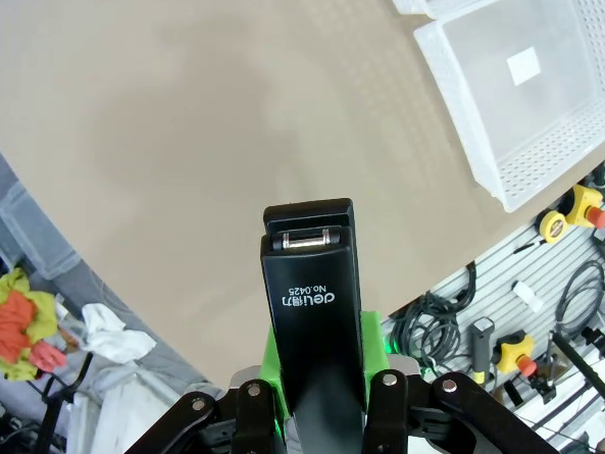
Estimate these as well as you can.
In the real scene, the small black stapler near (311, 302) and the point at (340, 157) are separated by 28.9 cm, point to point.
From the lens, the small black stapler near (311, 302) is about 10.8 cm away.
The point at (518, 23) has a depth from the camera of 34.0 cm.
